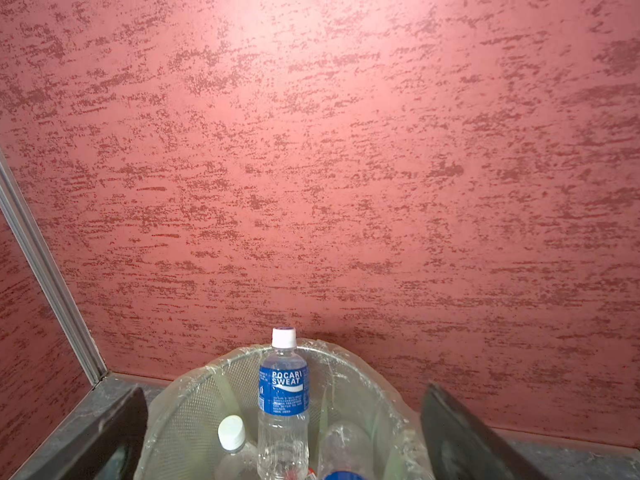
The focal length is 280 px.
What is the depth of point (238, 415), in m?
0.388
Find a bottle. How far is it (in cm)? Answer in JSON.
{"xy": [283, 467], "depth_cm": 33.4}
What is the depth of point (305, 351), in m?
0.379
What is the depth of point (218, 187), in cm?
47.5
